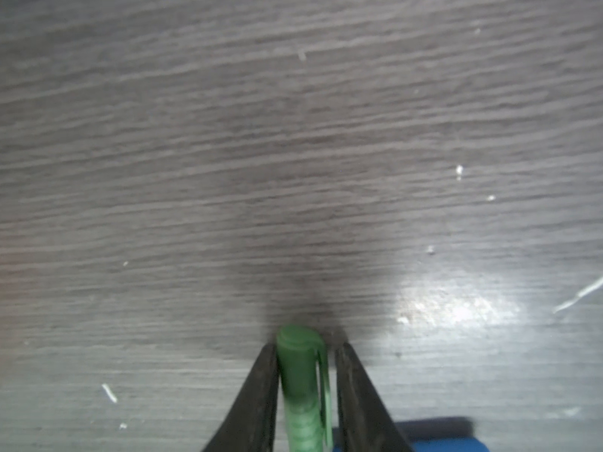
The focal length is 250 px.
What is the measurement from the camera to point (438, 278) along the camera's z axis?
84mm

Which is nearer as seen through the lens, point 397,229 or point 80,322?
point 397,229

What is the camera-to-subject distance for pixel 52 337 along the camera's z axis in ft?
0.36

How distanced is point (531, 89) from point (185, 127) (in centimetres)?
9.9

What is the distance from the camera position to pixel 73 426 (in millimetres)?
125

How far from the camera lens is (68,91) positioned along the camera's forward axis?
79mm

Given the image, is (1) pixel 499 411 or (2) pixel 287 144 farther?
(1) pixel 499 411

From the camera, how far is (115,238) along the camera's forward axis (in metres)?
0.09

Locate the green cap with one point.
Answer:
(303,387)

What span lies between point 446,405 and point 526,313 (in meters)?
0.04

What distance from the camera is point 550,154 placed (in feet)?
0.23

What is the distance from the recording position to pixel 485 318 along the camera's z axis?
0.09 meters

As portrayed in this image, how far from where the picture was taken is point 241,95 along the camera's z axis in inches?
2.91

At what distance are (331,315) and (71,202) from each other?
100mm

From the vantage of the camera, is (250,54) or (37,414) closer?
(250,54)

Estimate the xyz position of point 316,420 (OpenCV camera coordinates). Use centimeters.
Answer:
(0.6, 6.8, 9.7)

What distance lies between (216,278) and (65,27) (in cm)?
8.5

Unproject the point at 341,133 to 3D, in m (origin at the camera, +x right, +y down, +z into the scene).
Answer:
(0.012, -0.026, 0.074)
